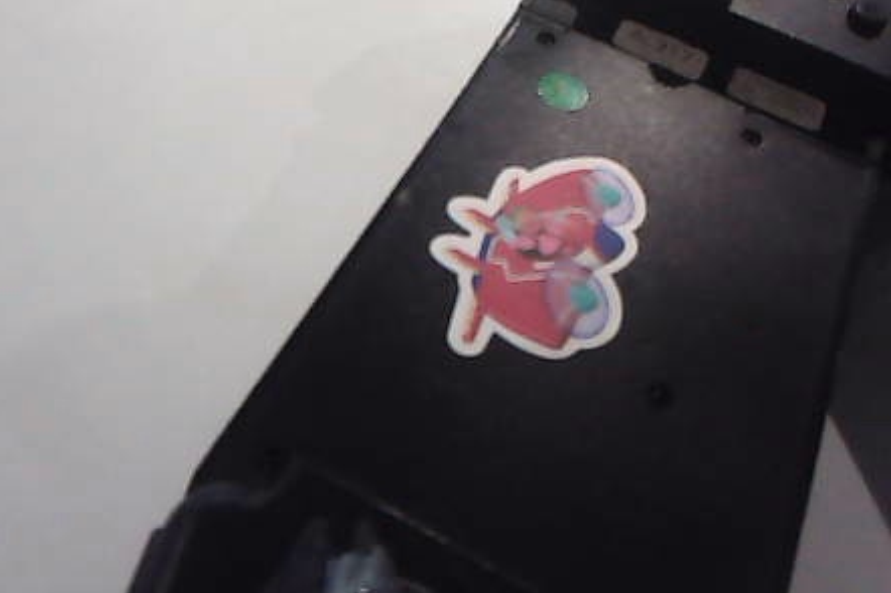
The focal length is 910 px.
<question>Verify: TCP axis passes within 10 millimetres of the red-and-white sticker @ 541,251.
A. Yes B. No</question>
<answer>B</answer>
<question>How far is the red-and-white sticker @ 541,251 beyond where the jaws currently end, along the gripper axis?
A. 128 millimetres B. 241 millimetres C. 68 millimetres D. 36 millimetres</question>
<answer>C</answer>
